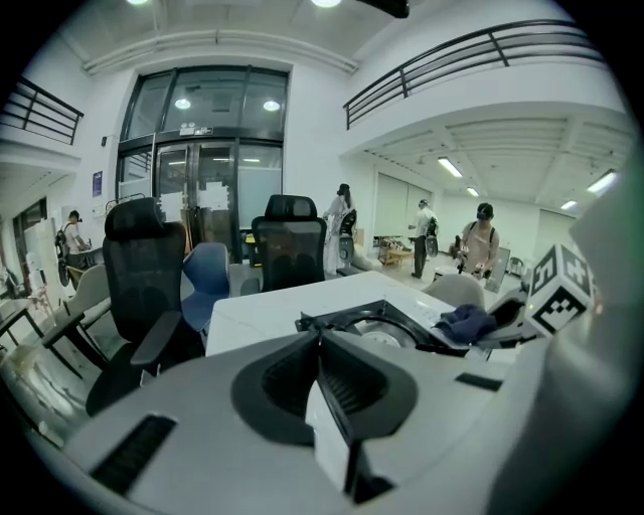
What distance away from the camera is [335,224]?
252.1 centimetres

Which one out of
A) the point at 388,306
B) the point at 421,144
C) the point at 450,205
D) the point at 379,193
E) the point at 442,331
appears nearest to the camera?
the point at 442,331

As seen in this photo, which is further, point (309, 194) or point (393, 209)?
point (393, 209)

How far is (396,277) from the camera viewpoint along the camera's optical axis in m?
3.015

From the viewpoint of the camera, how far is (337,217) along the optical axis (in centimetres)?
245.9

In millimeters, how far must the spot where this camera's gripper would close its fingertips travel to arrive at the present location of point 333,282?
503

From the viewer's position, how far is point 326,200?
3.113 m

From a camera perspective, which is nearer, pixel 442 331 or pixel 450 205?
pixel 442 331

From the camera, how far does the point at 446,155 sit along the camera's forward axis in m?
2.344

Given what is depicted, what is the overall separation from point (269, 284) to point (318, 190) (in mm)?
2578

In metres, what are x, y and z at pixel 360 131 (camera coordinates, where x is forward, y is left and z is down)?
(2.354, -0.789, -2.420)

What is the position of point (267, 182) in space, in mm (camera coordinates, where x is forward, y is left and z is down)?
(2785, 1053, -1512)

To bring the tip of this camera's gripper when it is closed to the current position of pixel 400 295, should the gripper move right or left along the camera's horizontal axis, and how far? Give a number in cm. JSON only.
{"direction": "right", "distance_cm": 29.3}

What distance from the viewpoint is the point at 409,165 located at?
11.589 ft

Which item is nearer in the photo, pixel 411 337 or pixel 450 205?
pixel 411 337

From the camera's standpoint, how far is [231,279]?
7.571 feet

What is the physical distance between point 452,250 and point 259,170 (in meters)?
5.961

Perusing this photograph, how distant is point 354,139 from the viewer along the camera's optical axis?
251.3 centimetres

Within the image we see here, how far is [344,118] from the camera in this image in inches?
107.91

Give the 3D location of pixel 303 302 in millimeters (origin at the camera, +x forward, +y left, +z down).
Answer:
(465, 51, 142)

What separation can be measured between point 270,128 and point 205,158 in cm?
139.0

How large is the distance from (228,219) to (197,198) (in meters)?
0.724

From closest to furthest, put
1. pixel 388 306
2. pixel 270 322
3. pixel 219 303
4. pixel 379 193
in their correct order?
pixel 388 306 < pixel 270 322 < pixel 219 303 < pixel 379 193

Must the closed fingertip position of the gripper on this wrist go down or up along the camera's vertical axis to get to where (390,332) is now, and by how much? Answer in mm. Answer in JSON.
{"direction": "down", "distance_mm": 76}

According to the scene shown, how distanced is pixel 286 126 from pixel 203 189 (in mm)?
2005

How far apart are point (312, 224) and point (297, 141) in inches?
101.40

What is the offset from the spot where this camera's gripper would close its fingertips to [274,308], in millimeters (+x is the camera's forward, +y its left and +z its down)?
(315, 141, 97)
